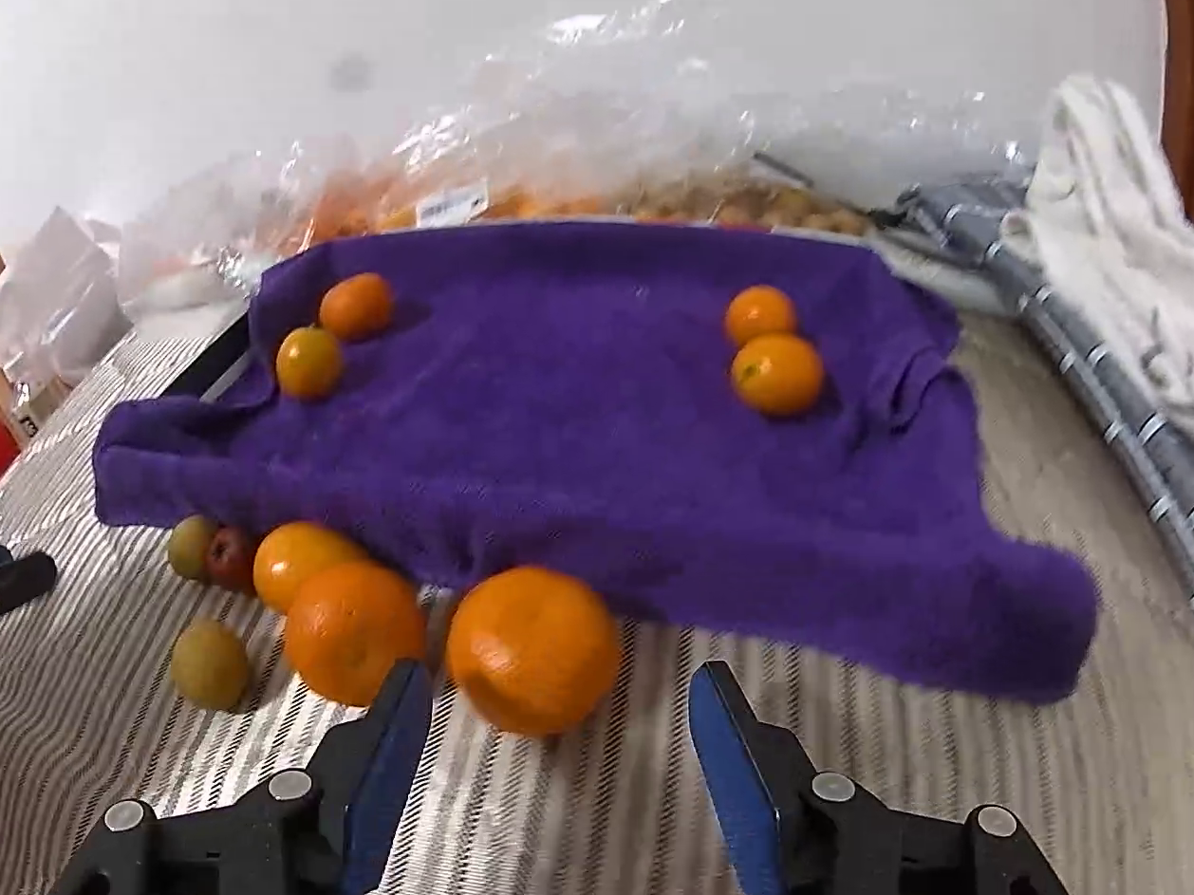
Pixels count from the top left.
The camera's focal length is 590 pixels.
Prompt: Is a finger opening of 0.016 meters wide enough for the large round orange at (532, 649)? Yes or no?
Response: No

Prompt: In comparison to the small red apple, how is the large round orange at (532, 649) placed relative to the camera: farther or closer?
Response: Closer

Prompt: To get the large round orange at (532, 649) over to the crumpled purple towel at (594, 467), would it have to move closer to the camera or farther from the camera?
Response: Farther

Prompt: Which side of the image would the crumpled purple towel at (594, 467) move toward on its way to the small red apple, the left or the right?
Response: Left

Prompt: The small red apple is the target. Which way does the large round orange at (532, 649) have to move in the image to reach it, right or left?
Response: Left

Prompt: Moving the large round orange at (532, 649) toward the crumpled purple towel at (594, 467): up or down, as seen in the picture?
Response: Up

